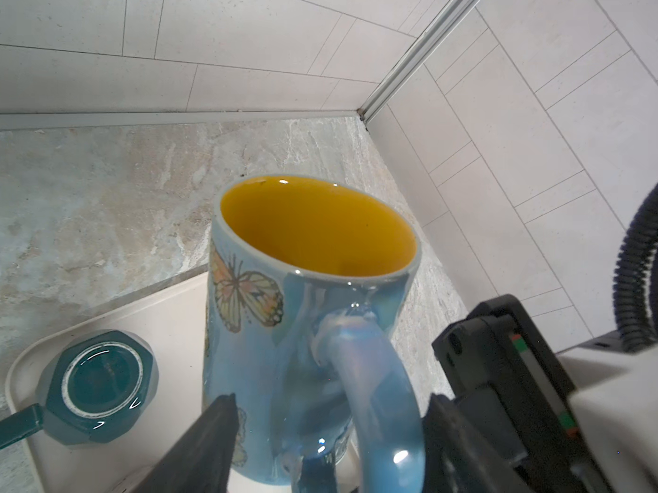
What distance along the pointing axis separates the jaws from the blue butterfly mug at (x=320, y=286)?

around 1.6 cm

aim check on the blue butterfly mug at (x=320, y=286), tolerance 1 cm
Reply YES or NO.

NO

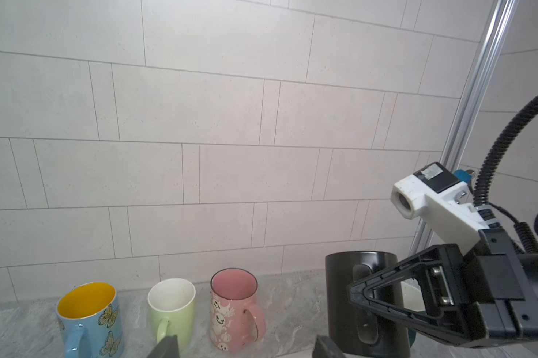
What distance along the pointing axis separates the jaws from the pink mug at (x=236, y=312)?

around 24.0 cm

